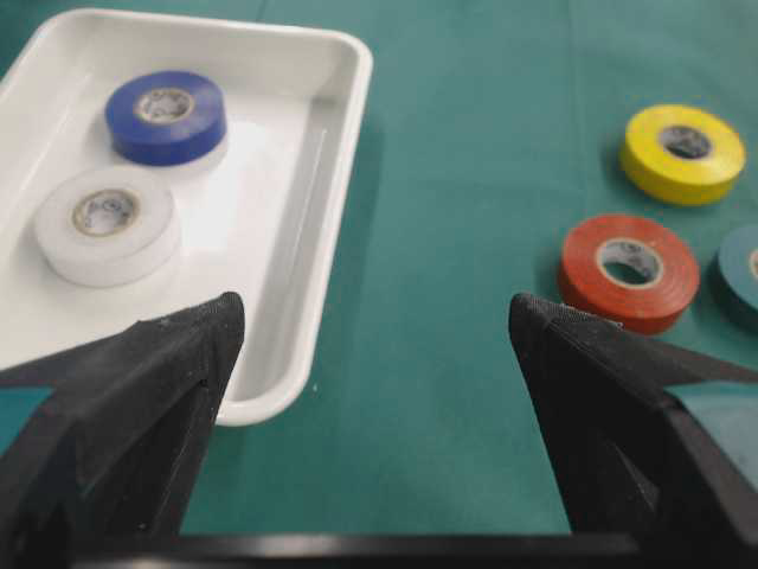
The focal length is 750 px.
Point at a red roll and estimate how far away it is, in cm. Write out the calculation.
Position in the image: (586, 267)
Edges: (562, 243), (694, 296)
Span in pixels = sqrt((694 - 562)^2 + (296 - 243)^2) = 142 px
Actual span: about 7.5 cm
Depth = focal length * actual span / span in pixels = 750 * 7.5 / 142 = 39.6 cm
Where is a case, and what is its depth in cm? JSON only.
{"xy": [333, 142], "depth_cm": 46.8}
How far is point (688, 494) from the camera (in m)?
0.091
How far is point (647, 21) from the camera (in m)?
0.595
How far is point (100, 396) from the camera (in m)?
0.098
